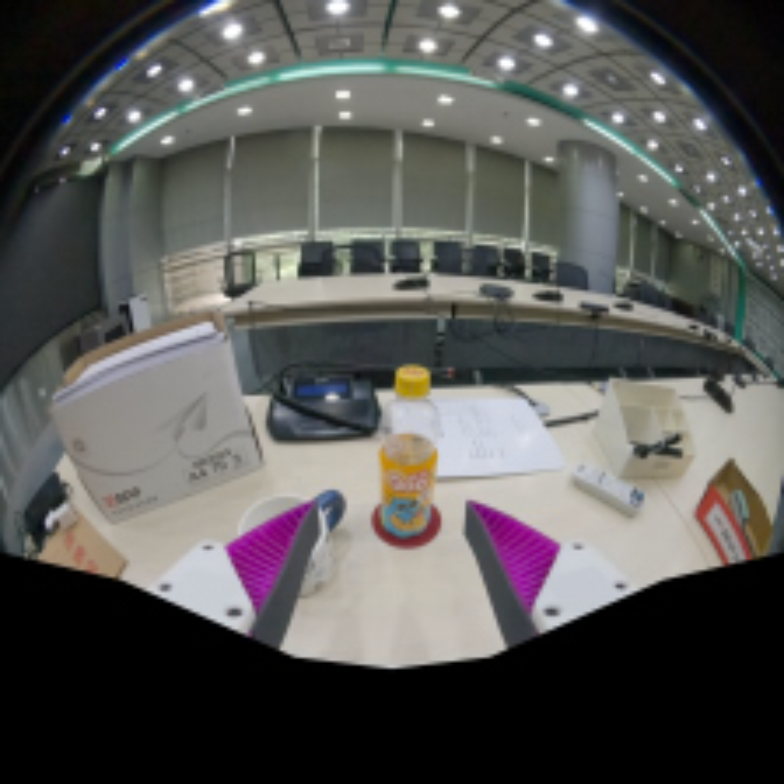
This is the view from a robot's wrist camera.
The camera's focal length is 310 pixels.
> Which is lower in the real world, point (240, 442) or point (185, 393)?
The one that's lower is point (240, 442).
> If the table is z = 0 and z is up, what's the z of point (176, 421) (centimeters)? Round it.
Point (176, 421) is 14 centimeters above the table.
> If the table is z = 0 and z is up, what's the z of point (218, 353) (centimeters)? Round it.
Point (218, 353) is 21 centimeters above the table.
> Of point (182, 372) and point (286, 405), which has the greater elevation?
Of point (182, 372) and point (286, 405), point (182, 372) is higher.
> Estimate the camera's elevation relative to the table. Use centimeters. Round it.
The lens's height over the table is 33 centimeters.
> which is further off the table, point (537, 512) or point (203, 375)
Of point (537, 512) and point (203, 375), point (203, 375) is higher.
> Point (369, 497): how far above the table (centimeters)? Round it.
Point (369, 497) is 0 centimeters above the table.
